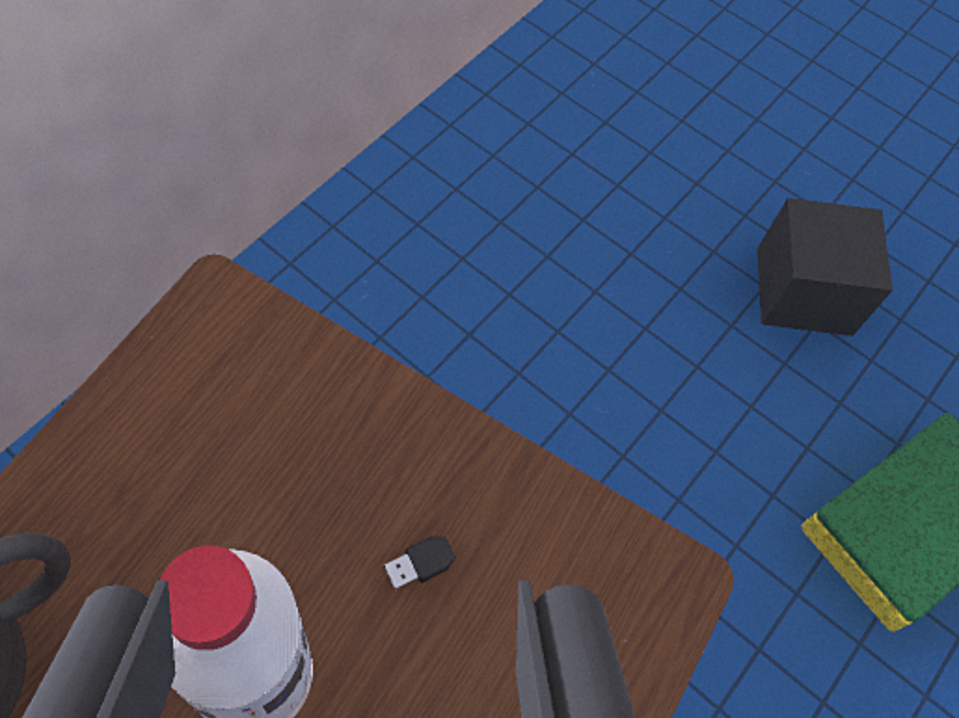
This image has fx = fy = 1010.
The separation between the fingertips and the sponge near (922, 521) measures 14.9 inches.
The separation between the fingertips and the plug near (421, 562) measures 11.5 inches.
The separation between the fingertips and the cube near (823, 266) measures 15.6 inches.
